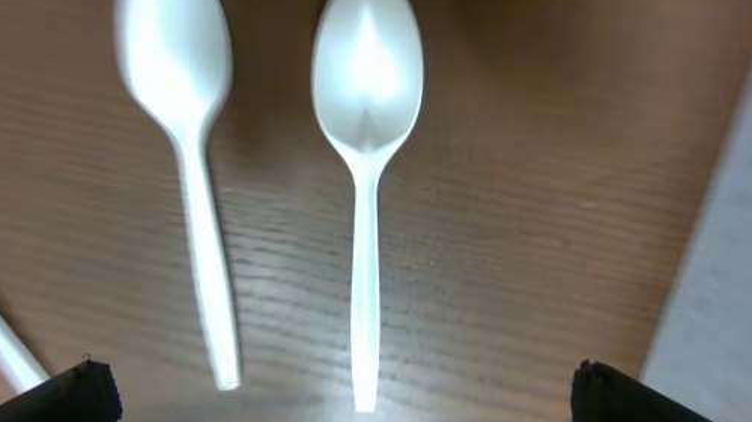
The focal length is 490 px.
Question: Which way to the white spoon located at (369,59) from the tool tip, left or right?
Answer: right

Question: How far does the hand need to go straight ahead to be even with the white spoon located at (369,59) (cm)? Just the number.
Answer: 9.7

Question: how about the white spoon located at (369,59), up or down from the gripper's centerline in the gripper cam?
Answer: up

